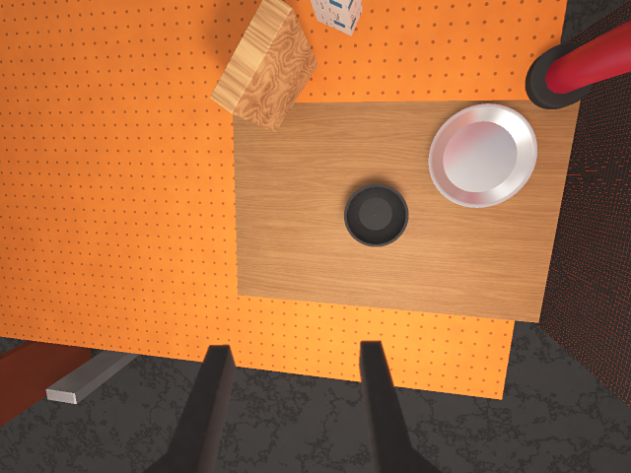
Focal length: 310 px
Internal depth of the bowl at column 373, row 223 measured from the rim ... 2.8cm
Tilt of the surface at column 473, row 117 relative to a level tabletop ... 23 deg
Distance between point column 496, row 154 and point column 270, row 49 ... 39.3cm
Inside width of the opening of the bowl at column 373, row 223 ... 10.2cm
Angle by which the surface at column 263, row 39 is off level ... 0 deg
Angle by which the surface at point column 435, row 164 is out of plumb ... 68 deg
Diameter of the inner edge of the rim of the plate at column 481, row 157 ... 15.7cm
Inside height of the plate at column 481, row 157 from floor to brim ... 0.9cm
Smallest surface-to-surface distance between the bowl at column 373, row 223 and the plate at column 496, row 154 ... 5.8cm
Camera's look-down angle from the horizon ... 75 deg
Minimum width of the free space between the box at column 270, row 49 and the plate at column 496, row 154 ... 23.4cm
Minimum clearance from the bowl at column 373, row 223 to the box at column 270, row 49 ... 18.1cm
